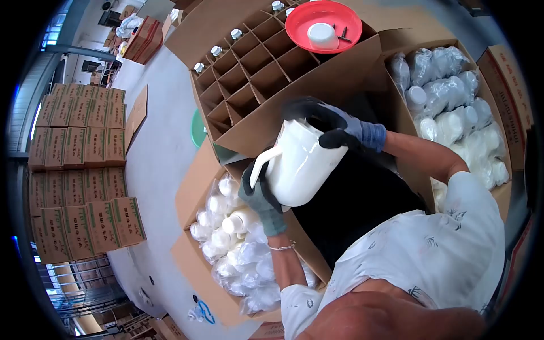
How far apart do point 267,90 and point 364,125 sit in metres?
0.406

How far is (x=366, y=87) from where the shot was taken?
57.2cm

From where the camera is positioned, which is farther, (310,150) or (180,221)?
(180,221)

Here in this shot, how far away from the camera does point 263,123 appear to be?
1.899ft

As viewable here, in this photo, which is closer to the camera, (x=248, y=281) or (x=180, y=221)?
(x=248, y=281)

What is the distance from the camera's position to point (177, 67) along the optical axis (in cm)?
142.5

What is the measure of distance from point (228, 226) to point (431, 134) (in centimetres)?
89.1

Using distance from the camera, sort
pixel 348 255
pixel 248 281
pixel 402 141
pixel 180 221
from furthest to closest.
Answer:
pixel 180 221 > pixel 248 281 > pixel 348 255 > pixel 402 141

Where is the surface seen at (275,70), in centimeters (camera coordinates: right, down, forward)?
(1.1, -35.4, 55.4)

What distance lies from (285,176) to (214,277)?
83.6cm

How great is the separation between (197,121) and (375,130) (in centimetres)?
111.2

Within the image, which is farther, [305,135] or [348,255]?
[348,255]

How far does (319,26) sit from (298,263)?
2.024 feet

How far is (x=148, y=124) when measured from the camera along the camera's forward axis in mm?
1737

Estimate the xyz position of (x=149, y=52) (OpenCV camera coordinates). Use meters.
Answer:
(-2.069, -1.966, 1.879)

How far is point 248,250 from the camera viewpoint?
69.8 cm

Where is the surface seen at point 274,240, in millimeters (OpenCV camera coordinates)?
(5, 150, 343)

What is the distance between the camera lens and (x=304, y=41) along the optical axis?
0.415 metres

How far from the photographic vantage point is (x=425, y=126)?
0.385m

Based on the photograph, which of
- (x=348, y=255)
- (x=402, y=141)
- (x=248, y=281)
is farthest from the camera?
(x=248, y=281)

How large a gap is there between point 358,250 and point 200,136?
3.690 feet

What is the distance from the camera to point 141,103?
6.321 ft

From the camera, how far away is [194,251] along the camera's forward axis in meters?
0.889
